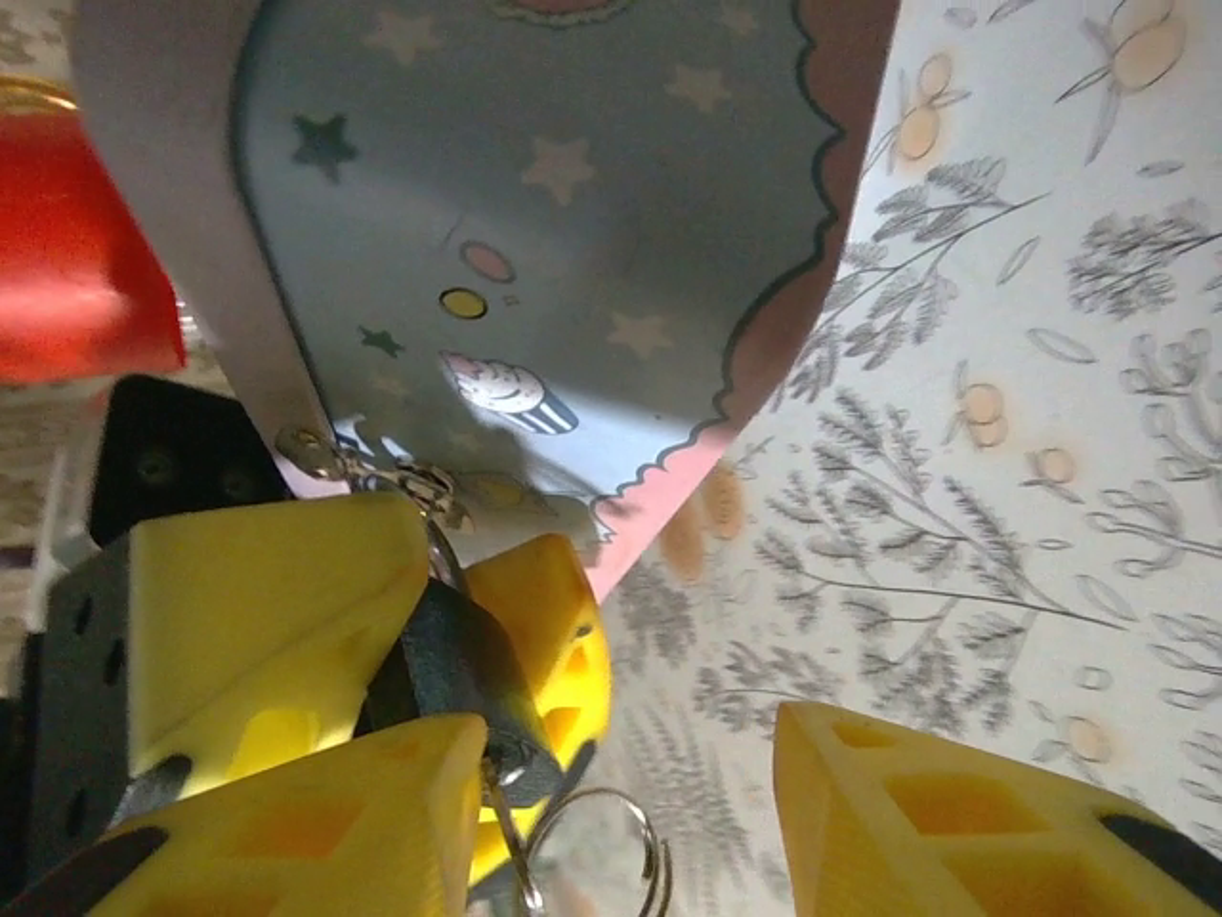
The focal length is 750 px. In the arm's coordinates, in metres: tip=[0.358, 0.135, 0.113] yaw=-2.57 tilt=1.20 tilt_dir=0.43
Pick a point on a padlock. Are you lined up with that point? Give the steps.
Padlock: at (451, 661)
Where the gripper would land if it went straight down: (1162, 591)
Gap right in the picture: about -0.016 m
Gap up in the picture: about 0.007 m, ignoring height (the point only appears below the landing spot because of the viewpoint)
Picture right, in the arm's axes = (cos(yaw), sin(yaw)) = (cos(-2.57), sin(-2.57)) = (-0.841, -0.541)
Picture up, in the arm's axes = (-sin(yaw), cos(yaw)) = (0.541, -0.841)
Move = gap right * picture right + gap up * picture up = -0.016 * (-0.841, -0.541) + 0.007 * (0.541, -0.841) = (0.017, 0.003) m
New position = tip + move = (0.358, 0.135) + (0.017, 0.003) = (0.375, 0.138) m
Distance to move = sqrt(0.017^2 + 0.003^2) = 0.017 m
Lined up (within 0.02 m)? 0.017 < 0.02, so yes
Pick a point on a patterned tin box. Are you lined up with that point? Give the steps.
Patterned tin box: at (573, 230)
Where the gripper would land if it went straight down: (1162, 591)
Gap right in the picture: about 0.000 m
Gap up in the picture: about 0.062 m
Picture right, in the arm's axes = (cos(yaw), sin(yaw)) = (cos(-2.57), sin(-2.57)) = (-0.841, -0.541)
Picture up, in the arm's axes = (-sin(yaw), cos(yaw)) = (0.541, -0.841)
Move = gap right * picture right + gap up * picture up = 0.000 * (-0.841, -0.541) + 0.062 * (0.541, -0.841) = (0.034, -0.052) m
New position = tip + move = (0.358, 0.135) + (0.034, -0.052) = (0.392, 0.083) m
Distance to move = sqrt(0.034^2 + (-0.052)^2) = 0.062 m
Lined up (within 0.02 m)? 0.062 >= 0.02, so no
